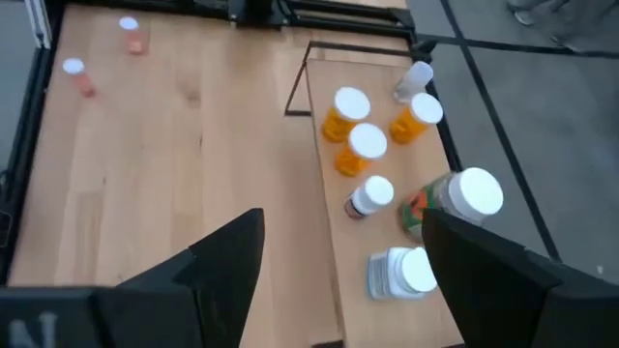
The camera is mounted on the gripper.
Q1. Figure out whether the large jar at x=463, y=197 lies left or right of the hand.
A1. Right

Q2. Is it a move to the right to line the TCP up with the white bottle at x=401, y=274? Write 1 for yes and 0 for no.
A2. 1

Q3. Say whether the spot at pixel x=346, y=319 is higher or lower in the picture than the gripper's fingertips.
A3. Lower

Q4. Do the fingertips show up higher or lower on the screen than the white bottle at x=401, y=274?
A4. Higher

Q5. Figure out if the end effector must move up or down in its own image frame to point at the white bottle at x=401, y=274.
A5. Down

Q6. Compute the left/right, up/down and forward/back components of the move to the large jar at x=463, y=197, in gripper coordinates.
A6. Right 0.140 m; down 0.075 m; forward 0.187 m

